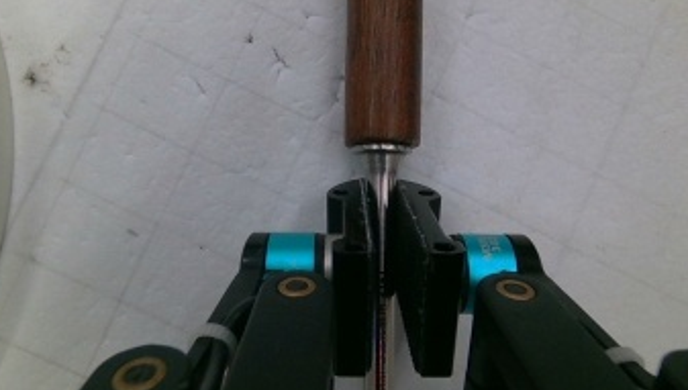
### Checking: how far is the wooden handle at (384,43) from my camera right now in centimetres?
Roughly 8.5 centimeters

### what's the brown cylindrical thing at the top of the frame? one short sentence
It's a wooden handle with a metal shank coming out of its lower end.

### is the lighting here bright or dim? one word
Dim

### Does the camera see pixel (515,39) at a greater distance than the thin metal shank at (378,182)? (Y/N)
Y

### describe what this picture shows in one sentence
A black two-jaw gripper with blue joint sections is closed around the metal shank of a wood-handled utensil or tool, above a marked whitish surface with faint grid lines.

